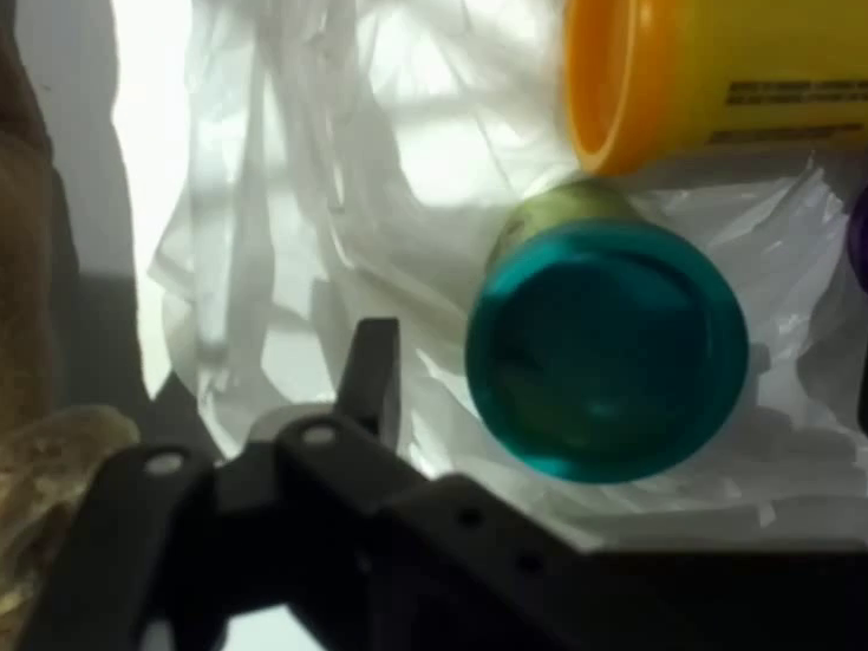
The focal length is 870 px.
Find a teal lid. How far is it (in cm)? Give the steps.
Position in the image: (606, 330)
Edge pixels: (467, 351), (748, 351)
Apparent size = 748 - 467 = 281 px
Real size ~ 5.0 cm
Distance from the camera = focal length * real size / apparent size = 870 * 5.0 / 281 = 15.5 cm
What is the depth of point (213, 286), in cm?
15.6
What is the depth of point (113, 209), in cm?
20.7
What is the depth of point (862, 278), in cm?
20.2
